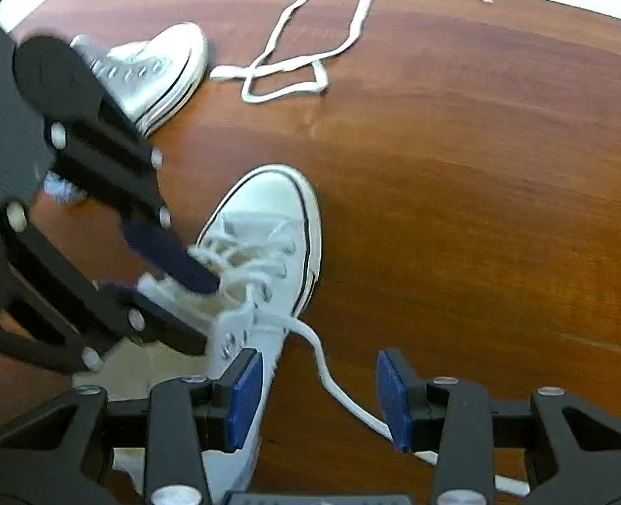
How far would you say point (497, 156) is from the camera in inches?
15.31

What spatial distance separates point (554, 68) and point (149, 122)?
428 millimetres

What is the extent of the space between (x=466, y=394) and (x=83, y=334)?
0.440 feet

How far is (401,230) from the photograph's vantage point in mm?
360

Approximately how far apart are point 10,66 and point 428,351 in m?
0.282

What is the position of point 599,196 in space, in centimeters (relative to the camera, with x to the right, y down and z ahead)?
(24.3, -4.6, 35.3)

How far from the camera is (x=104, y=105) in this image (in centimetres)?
18.8

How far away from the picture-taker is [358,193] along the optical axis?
1.263ft

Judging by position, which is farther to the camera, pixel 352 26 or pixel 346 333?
pixel 352 26

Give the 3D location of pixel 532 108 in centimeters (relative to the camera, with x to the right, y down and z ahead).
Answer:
(21.4, -13.8, 41.7)

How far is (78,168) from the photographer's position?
17.2 centimetres

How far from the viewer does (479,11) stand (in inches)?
20.49

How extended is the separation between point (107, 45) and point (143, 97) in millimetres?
244

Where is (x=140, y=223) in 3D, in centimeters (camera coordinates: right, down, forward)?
(-7.3, -1.2, 19.7)

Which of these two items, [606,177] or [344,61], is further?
[344,61]

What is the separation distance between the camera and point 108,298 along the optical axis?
17.0 cm

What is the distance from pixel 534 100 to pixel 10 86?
44.1 centimetres

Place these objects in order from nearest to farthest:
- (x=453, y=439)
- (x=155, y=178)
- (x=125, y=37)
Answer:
(x=453, y=439), (x=155, y=178), (x=125, y=37)

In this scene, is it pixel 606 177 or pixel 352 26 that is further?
pixel 352 26

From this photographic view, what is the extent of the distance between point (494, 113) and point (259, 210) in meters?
0.248

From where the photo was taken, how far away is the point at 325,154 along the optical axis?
414 millimetres

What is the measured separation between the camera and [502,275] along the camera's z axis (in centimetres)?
32.9

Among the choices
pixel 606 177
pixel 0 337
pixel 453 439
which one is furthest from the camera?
pixel 606 177
